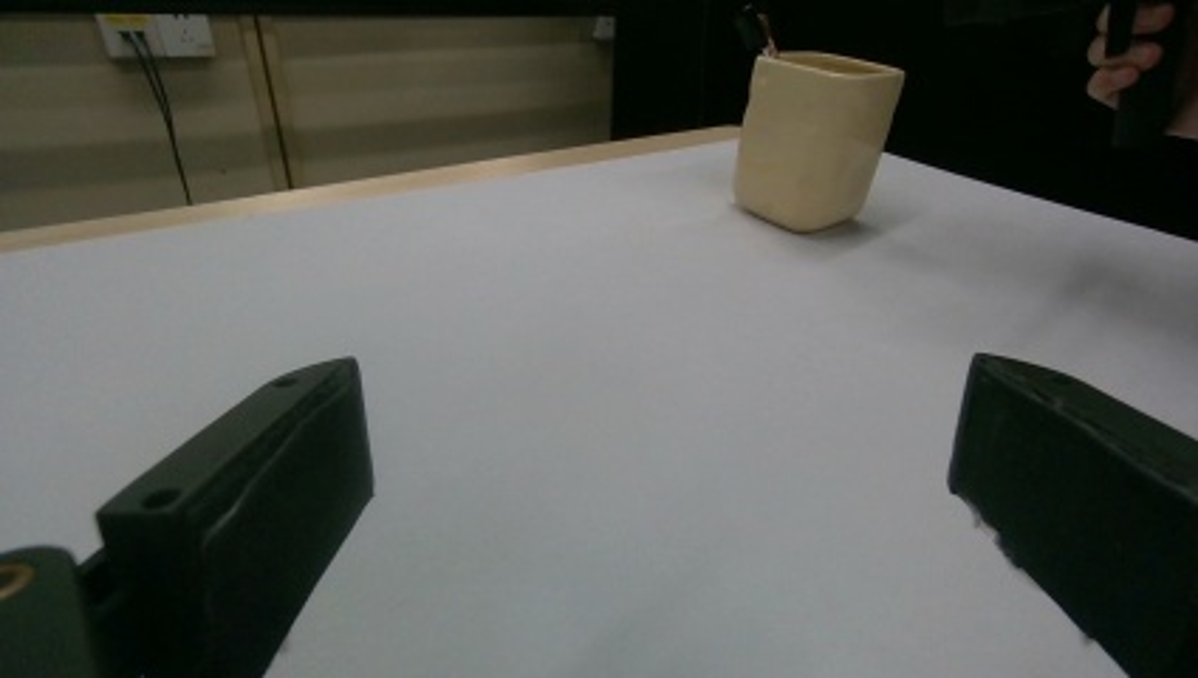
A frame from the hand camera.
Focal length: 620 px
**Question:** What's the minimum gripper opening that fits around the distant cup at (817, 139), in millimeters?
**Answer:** 98 millimeters

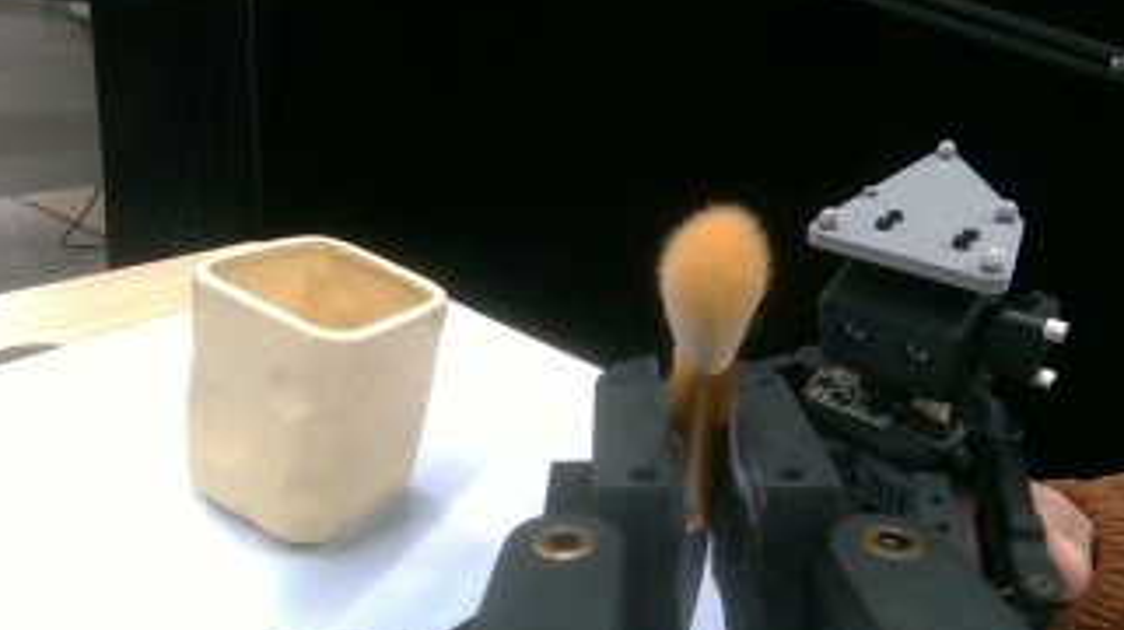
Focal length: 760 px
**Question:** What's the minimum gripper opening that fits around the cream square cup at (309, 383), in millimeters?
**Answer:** 97 millimeters

